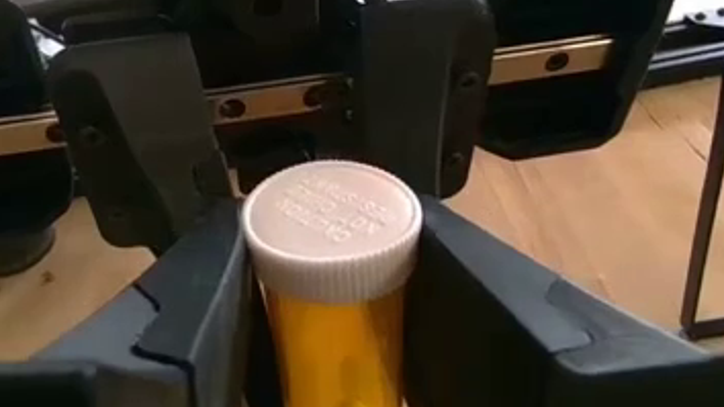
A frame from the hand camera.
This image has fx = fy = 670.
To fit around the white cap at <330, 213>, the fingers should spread 2.4 cm.
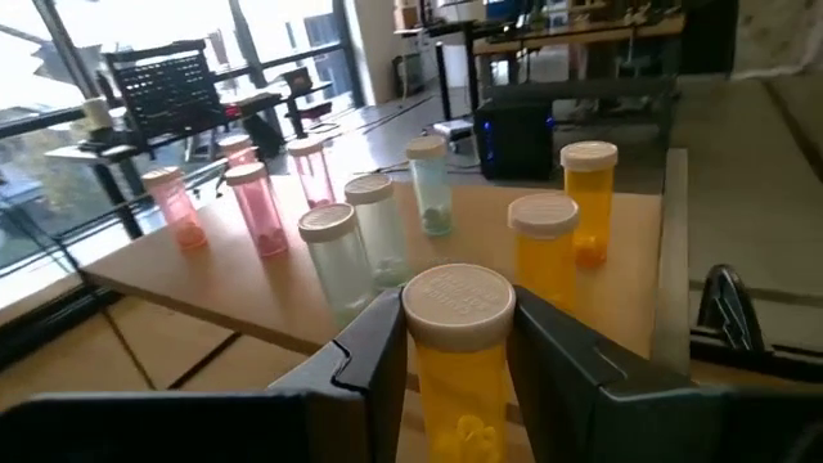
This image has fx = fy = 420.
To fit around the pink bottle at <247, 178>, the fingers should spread 2.3 cm.
